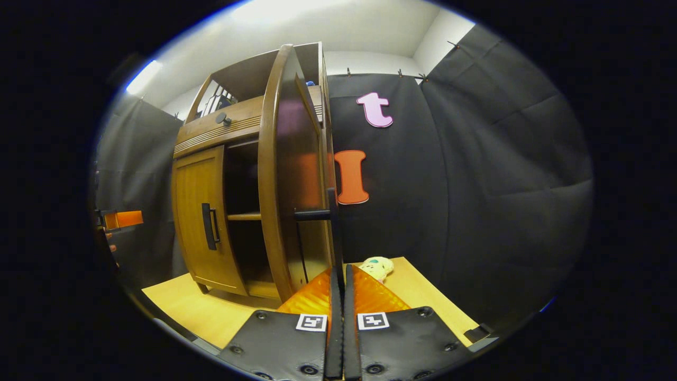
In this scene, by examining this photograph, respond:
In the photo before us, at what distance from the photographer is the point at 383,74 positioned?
3.106 feet

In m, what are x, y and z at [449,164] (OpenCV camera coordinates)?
(0.643, -0.200, 0.827)

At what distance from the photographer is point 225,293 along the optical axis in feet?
1.582

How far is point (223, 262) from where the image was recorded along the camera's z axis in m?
0.386

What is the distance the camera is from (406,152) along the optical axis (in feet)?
2.985

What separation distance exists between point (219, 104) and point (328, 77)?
845mm

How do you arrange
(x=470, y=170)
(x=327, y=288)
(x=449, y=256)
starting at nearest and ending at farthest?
1. (x=327, y=288)
2. (x=470, y=170)
3. (x=449, y=256)

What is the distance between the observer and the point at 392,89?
93.1 centimetres

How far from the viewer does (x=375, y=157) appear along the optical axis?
0.937 metres

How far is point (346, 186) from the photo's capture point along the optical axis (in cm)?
95.9

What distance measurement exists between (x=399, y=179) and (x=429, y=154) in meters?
0.264

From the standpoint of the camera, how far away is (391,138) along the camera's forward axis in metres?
0.924

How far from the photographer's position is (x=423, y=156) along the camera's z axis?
2.928ft

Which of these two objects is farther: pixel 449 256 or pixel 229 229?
pixel 449 256

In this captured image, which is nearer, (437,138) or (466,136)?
(466,136)

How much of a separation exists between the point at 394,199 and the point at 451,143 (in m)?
0.524

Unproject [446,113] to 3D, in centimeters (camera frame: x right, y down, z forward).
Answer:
(66.5, -57.0, 78.2)

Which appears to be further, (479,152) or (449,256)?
(449,256)

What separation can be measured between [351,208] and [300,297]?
878mm

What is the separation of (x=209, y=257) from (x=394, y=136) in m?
1.112

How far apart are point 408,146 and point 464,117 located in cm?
41.3

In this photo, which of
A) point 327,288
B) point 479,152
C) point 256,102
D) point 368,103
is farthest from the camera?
point 368,103

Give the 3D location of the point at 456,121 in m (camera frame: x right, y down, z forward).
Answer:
(0.673, -0.477, 0.719)
